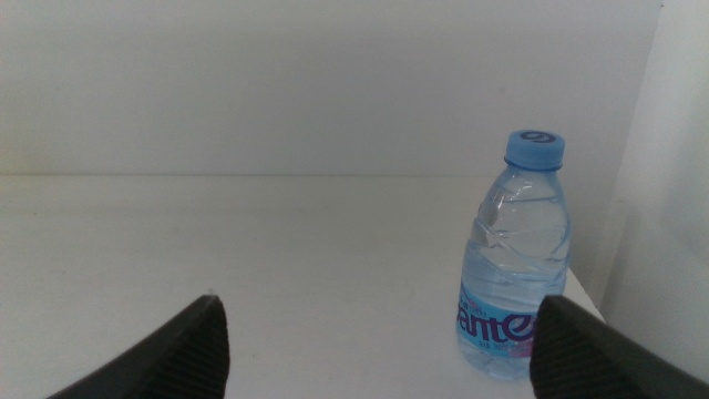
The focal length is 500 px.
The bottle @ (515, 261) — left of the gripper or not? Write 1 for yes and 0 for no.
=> 0
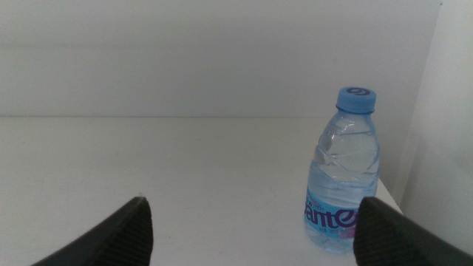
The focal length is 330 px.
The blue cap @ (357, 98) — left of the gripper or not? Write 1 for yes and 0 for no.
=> 0
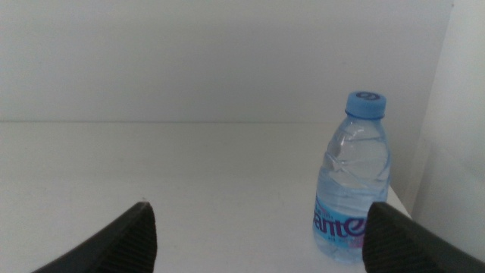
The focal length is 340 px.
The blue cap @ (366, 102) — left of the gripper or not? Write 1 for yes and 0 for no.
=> 0
